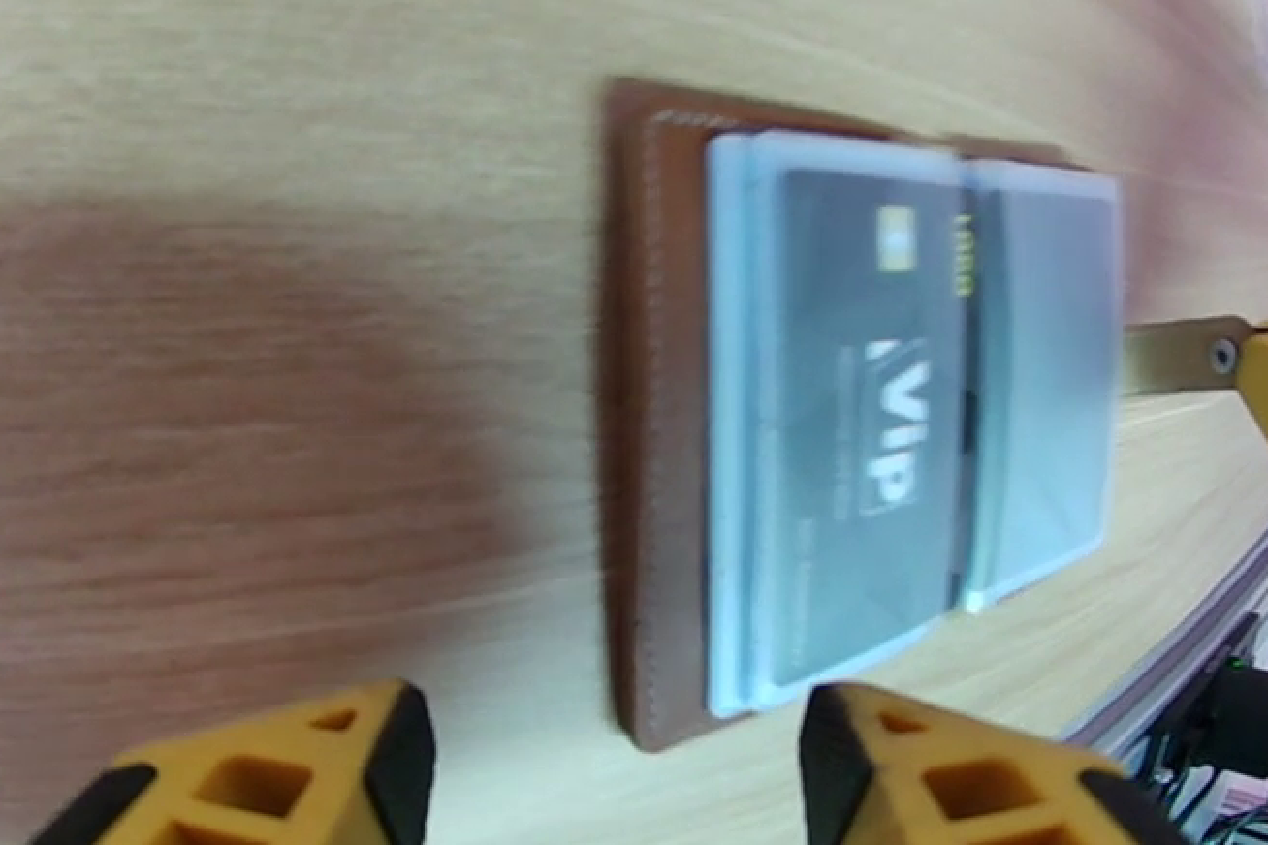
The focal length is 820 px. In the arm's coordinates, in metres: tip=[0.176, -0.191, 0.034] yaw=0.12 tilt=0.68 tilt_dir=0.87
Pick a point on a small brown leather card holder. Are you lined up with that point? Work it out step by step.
Small brown leather card holder: at (662, 128)
Spot straight below the gripper: (519, 635)
Error right in the image ≈ 0.021 m
Error up in the image ≈ 0.075 m
Image right, in the arm's axes = (cos(yaw), sin(yaw)) = (cos(0.12), sin(0.12)) = (0.993, 0.120)
Image up, in the arm's axes = (-sin(yaw), cos(yaw)) = (-0.120, 0.993)
Move = error right · image right + error up · image up = 0.021 · (0.993, 0.120) + 0.075 · (-0.120, 0.993) = (0.012, 0.077) m
New position = tip + move = (0.176, -0.191) + (0.012, 0.077) = (0.188, -0.114) m
Length of the move = √(0.012² + 0.077²) = 0.078 m
Lined up (within 0.02 m)? 0.078 ≥ 0.02, so no
